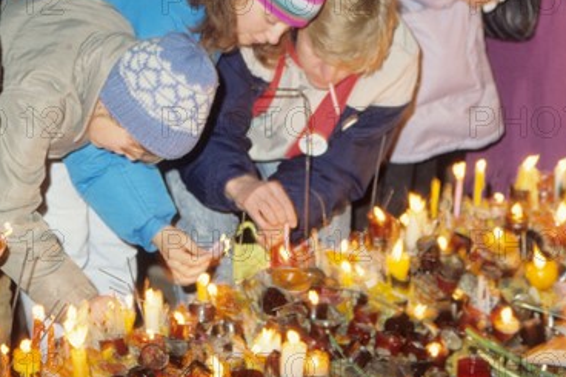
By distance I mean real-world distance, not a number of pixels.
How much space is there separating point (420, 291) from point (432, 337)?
22 cm

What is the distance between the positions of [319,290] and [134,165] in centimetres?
73

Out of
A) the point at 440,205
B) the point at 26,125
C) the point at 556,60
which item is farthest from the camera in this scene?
the point at 556,60

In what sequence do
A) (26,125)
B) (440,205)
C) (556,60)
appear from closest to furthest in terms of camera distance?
(26,125) → (440,205) → (556,60)

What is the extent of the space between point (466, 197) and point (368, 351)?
0.98 meters

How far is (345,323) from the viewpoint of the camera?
10.6ft

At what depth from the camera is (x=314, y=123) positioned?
13.2 feet

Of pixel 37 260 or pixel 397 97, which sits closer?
pixel 37 260

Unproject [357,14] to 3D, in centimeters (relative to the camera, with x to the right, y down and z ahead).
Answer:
(20, -47, 368)

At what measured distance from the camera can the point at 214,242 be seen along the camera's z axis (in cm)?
409

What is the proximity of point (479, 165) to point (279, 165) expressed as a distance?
630mm

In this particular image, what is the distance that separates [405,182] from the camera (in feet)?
15.1

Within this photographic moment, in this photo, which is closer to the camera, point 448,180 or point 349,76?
point 349,76

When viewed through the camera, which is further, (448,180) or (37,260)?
(448,180)

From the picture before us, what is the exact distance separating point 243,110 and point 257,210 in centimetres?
36

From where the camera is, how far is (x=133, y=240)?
3.78 metres

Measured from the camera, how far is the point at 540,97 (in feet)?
15.6

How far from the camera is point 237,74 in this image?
3.97 meters

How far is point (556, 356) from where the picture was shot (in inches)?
124

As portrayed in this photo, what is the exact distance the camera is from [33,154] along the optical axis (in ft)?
10.9

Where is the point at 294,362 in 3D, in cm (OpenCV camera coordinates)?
(2, 37, 292)

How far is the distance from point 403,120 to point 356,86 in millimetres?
573

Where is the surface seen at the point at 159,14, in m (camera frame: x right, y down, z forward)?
(-0.34, -0.47, 3.67)
